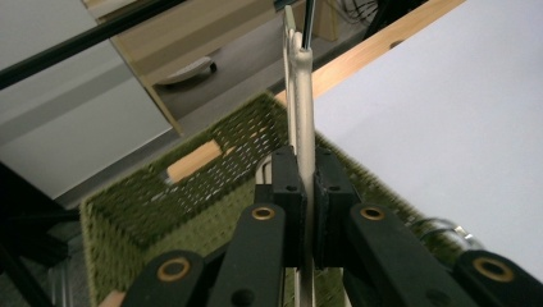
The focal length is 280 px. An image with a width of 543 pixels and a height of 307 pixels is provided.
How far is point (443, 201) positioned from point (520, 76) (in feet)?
0.892

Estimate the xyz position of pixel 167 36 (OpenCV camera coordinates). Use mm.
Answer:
(-490, -549, 1293)

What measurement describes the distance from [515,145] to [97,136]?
149.9 centimetres

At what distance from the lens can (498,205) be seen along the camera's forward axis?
1.026 ft

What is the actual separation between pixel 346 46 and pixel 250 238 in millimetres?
1881

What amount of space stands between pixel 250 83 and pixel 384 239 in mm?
1733

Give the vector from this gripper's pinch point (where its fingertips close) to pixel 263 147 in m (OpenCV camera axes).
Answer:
(-0.023, -0.016, 0.302)

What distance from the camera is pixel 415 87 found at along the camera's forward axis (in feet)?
1.544

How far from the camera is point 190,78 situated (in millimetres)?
1963

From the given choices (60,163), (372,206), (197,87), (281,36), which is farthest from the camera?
(281,36)

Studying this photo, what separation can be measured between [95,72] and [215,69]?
0.878m

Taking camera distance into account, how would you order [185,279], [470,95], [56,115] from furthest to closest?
[56,115] → [470,95] → [185,279]

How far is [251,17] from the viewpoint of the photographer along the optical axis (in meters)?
1.460

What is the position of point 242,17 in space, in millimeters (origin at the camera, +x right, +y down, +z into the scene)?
(-151, -707, 1433)

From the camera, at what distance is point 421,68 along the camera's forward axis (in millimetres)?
498

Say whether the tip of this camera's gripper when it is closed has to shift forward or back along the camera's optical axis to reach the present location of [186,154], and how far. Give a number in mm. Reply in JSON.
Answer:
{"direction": "forward", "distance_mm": 234}

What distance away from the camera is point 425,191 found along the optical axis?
13.60 inches

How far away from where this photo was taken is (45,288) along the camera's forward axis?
1108mm

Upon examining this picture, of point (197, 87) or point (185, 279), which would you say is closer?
point (185, 279)

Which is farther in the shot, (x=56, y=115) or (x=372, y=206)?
(x=56, y=115)

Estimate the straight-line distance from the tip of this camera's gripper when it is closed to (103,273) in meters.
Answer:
0.248

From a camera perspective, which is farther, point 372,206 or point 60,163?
point 60,163

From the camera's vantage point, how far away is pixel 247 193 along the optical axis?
1.327ft

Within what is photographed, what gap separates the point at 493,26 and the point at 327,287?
1.892 feet

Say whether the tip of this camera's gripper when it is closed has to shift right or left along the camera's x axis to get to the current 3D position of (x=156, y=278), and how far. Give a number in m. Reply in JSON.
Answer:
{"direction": "left", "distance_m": 0.032}

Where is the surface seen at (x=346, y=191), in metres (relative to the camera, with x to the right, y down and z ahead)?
(0.021, 0.011, 0.079)

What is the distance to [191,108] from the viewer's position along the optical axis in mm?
1713
